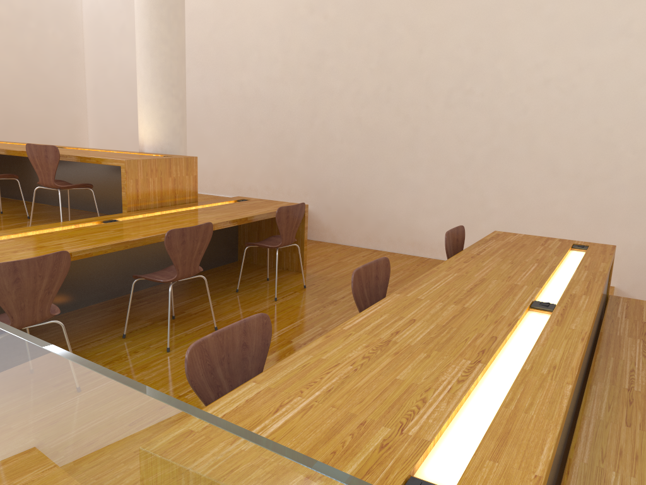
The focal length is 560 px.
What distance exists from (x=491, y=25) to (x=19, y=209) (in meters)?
4.74

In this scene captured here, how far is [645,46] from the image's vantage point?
14.7 feet

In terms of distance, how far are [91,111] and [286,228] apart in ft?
16.5

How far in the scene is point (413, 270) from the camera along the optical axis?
16.9 ft

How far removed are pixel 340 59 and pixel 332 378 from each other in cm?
485

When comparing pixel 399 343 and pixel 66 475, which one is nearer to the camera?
pixel 66 475

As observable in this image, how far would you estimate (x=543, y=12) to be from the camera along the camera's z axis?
4.81 m

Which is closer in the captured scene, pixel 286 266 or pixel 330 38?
pixel 286 266

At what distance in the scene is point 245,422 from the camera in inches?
51.2

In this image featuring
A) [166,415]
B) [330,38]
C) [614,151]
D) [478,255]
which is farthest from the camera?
[330,38]

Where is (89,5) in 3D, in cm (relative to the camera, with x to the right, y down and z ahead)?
(-314, -318, 752)

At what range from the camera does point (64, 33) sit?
7422 millimetres

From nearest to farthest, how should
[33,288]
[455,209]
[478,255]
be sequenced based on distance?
[33,288]
[478,255]
[455,209]

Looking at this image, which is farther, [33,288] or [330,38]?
[330,38]

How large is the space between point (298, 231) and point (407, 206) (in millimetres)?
1394

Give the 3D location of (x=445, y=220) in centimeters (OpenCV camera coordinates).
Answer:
(121, -22, 554)

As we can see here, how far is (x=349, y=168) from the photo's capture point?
5973 millimetres

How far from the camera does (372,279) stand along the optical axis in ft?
8.22

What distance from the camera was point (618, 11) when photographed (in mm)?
4533

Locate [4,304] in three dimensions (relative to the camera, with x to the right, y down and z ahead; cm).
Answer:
(-131, 26, 231)

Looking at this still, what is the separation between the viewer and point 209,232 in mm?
3336

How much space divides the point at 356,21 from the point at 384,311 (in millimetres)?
4341

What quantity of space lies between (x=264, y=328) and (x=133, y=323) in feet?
6.80
